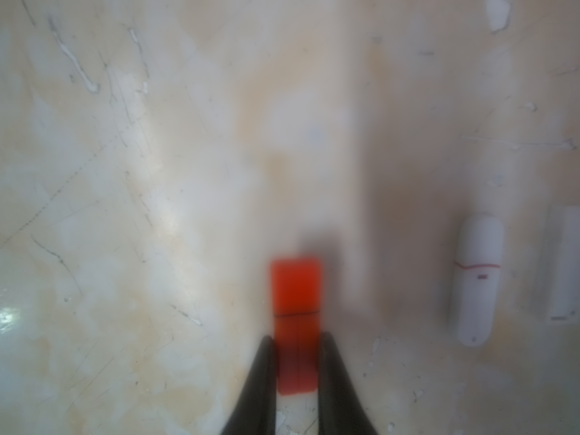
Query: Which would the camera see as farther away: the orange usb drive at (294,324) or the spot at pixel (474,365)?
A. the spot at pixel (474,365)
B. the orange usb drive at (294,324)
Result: A.
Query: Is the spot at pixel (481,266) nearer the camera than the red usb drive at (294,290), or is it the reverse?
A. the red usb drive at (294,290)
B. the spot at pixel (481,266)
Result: A.
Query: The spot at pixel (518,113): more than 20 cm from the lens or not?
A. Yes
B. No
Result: B.
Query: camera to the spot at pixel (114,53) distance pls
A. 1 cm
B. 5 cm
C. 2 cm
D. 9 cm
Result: D.
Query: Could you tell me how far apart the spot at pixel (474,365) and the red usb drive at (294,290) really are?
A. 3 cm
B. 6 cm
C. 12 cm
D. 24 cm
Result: C.
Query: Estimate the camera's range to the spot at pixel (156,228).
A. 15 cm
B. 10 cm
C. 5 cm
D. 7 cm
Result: B.
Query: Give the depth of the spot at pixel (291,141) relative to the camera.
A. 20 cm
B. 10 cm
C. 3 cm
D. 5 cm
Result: B.
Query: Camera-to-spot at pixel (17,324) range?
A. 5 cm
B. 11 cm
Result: B.
